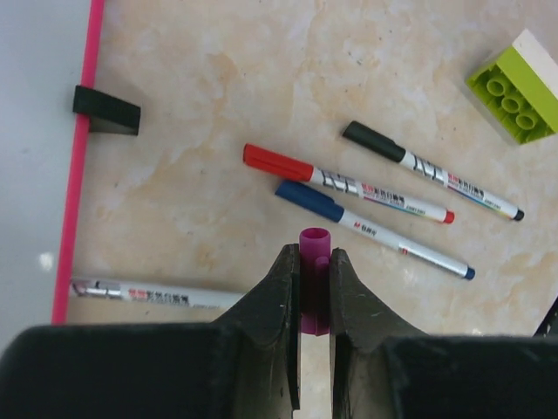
* **depth at pixel column 552, row 30 (centimeters):** 28
* **depth at pixel column 61, row 147 (centimeters):** 18
* **depth at pixel column 368, row 236 (centimeters):** 23
* **depth at pixel column 518, row 113 (centimeters):** 25
* **depth at pixel column 456, row 143 (centimeters):** 25
